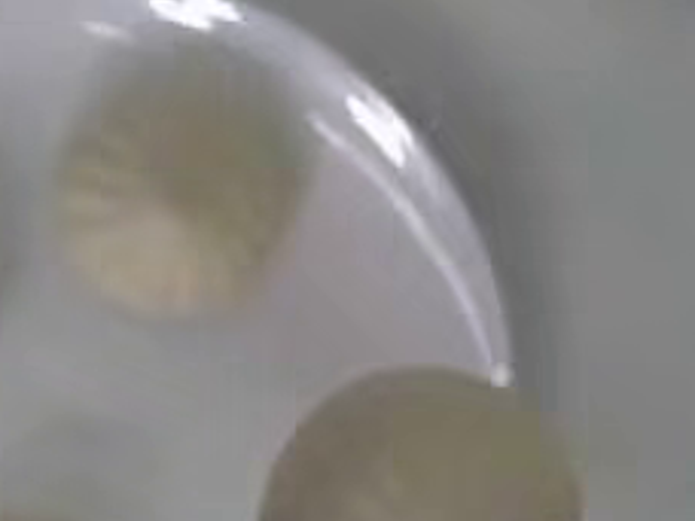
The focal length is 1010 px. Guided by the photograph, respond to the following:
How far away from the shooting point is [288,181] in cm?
27.1

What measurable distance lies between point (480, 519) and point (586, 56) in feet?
0.432

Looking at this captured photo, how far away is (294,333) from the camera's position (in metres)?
0.271

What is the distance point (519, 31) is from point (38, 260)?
0.140 metres

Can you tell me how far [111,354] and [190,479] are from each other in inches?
1.55

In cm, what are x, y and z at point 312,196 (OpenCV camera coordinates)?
(-0.9, -1.7, 27.2)

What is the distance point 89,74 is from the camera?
0.870ft

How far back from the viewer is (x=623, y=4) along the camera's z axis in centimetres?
27.8

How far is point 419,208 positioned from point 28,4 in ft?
0.367

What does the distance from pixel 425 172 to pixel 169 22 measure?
0.077 m

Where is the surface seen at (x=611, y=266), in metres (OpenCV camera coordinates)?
(0.074, 0.002, 0.280)

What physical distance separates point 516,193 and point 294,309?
6.8 centimetres

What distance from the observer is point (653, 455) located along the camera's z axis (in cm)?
28.3

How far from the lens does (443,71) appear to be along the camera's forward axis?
27.1 centimetres

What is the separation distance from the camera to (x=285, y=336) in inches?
10.68

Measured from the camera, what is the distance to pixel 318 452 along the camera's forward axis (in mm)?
226

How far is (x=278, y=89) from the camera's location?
0.271m

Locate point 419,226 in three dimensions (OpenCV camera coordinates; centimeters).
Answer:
(2.0, -0.9, 27.4)
